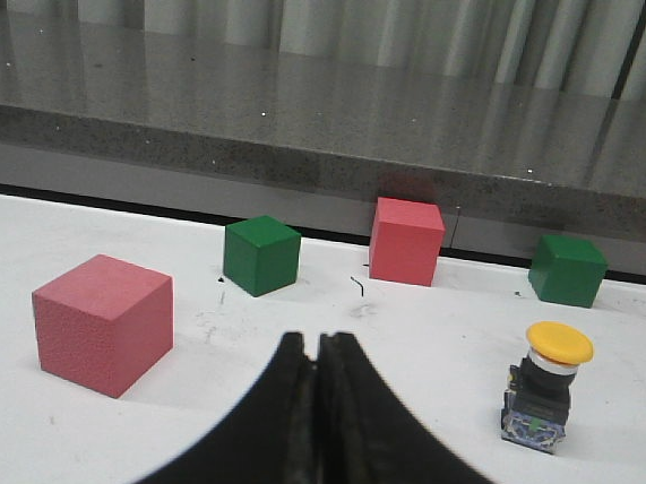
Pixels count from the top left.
Width of the large pink cube at (103, 316) greater than 40 mm?
=> yes
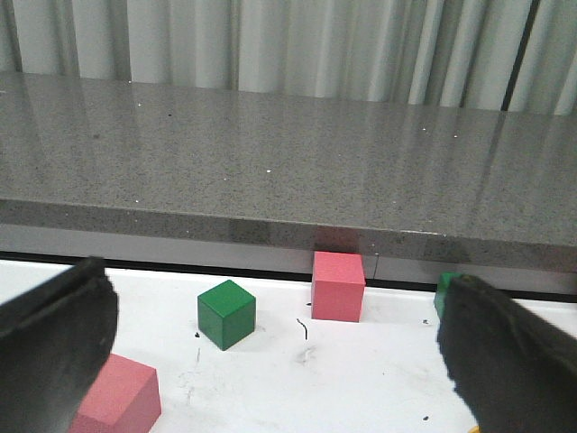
Width of the dark green cube at (227, 307) greater than 30 mm?
=> yes
